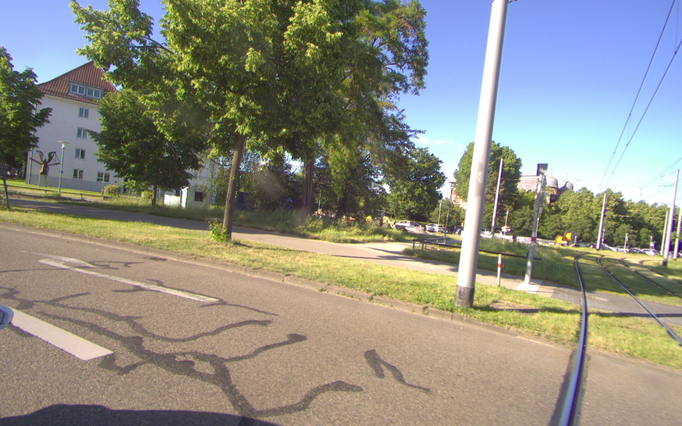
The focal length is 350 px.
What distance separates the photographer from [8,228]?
10.1 meters

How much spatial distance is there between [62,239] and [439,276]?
10263mm

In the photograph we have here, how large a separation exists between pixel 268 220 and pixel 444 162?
197 ft

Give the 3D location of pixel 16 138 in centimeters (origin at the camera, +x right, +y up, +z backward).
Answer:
(-1245, 307, -1339)

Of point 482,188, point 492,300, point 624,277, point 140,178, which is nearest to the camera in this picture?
point 482,188

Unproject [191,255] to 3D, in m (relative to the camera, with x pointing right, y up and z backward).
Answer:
(-3.70, -0.77, -8.58)

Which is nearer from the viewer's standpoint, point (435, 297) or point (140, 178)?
point (435, 297)

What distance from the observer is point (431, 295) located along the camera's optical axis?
7185mm

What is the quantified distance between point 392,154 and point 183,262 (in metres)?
19.6

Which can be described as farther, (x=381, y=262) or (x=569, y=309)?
(x=381, y=262)

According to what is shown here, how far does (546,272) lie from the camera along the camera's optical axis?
14211 mm

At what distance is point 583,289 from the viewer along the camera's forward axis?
1277 centimetres

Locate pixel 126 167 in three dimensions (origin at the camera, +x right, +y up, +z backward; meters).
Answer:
(-13.21, 3.25, -21.40)

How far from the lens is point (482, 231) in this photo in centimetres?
653

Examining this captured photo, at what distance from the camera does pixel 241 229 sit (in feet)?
56.3

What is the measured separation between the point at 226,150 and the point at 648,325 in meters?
13.0

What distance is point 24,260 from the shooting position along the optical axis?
6.45m

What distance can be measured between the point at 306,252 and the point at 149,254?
4886 mm

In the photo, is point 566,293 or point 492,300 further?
point 566,293

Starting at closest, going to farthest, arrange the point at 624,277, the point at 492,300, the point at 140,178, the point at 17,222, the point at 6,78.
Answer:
the point at 492,300
the point at 17,222
the point at 6,78
the point at 624,277
the point at 140,178

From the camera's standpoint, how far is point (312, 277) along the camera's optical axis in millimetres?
7528

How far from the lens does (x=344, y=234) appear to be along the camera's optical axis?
1843 centimetres

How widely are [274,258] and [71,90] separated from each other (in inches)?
2115
